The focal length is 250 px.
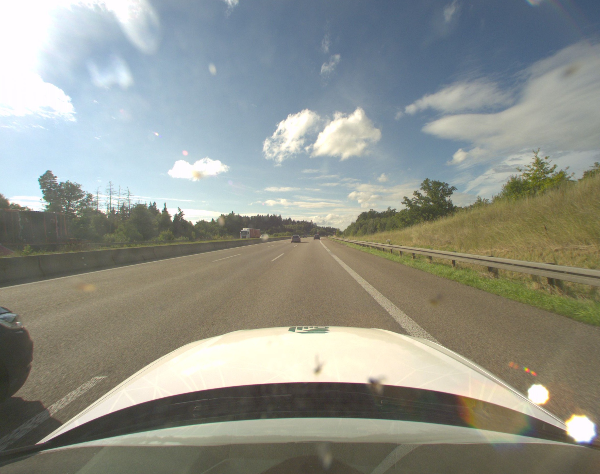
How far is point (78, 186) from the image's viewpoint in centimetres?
7622

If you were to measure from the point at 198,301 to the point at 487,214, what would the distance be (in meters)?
17.2

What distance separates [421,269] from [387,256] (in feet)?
16.5

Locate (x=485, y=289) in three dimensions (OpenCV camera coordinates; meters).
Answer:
(4.81, 1.34, 6.30)

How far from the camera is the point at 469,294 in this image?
19.5 ft

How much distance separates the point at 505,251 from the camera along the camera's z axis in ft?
34.2

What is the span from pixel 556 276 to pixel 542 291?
2.06 ft

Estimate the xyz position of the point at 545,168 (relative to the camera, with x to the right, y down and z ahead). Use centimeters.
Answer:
(1447, -400, 1414)

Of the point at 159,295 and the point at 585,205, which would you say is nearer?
the point at 159,295

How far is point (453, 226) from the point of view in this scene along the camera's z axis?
17277mm

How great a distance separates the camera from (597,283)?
14.6 ft

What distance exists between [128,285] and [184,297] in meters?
2.71

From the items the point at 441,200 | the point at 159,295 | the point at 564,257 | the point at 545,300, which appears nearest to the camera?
the point at 545,300

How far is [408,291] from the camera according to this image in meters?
6.31

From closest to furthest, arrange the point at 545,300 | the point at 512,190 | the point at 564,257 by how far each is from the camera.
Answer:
the point at 545,300
the point at 564,257
the point at 512,190

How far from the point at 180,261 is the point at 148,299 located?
9.00 metres

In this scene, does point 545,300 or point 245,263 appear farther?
point 245,263

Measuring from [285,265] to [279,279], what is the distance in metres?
4.07

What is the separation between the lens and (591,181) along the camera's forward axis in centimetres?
1069

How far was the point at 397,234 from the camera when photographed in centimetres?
2740

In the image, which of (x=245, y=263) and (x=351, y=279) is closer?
(x=351, y=279)

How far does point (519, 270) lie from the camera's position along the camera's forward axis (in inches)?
243

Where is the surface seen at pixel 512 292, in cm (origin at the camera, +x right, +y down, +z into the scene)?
(498, 128, 569)
